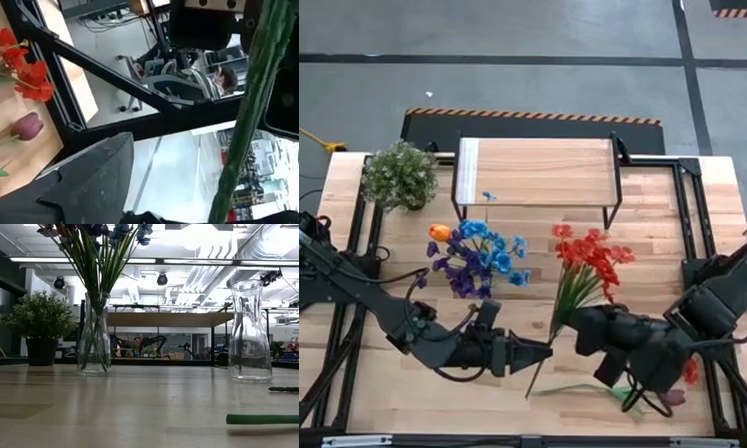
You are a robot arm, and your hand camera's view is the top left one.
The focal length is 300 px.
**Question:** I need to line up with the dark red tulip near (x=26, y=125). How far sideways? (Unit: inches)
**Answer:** Left by 10.4 in.

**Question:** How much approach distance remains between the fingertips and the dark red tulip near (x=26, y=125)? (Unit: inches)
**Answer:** About 12.2 in.

